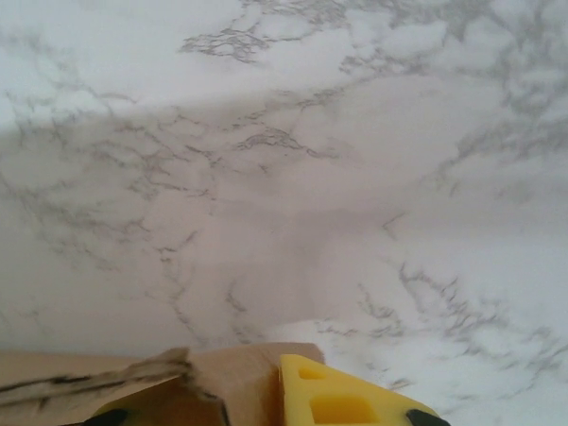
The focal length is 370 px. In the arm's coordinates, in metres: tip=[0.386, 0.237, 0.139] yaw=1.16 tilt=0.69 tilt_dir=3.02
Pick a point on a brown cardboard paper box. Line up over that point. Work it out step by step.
Brown cardboard paper box: pixel (26, 400)
Spot straight below the gripper: (319, 341)
Error right in the image: about -0.160 m
Error up in the image: about -0.034 m
Image right, in the arm's axes = (cos(yaw), sin(yaw)) = (cos(1.16), sin(1.16)) = (0.399, 0.917)
Image up, in the arm's axes = (-sin(yaw), cos(yaw)) = (-0.917, 0.399)
Move = error right * image right + error up * image up = -0.160 * (0.399, 0.917) + (-0.034) * (-0.917, 0.399) = (-0.033, -0.160) m
Target = tip + move = (0.386, 0.237) + (-0.033, -0.160) = (0.353, 0.077) m
Length of the move = sqrt((-0.033)^2 + (-0.160)^2) = 0.163 m
Lined up already (within 0.02 m)? 0.163 >= 0.02, so no
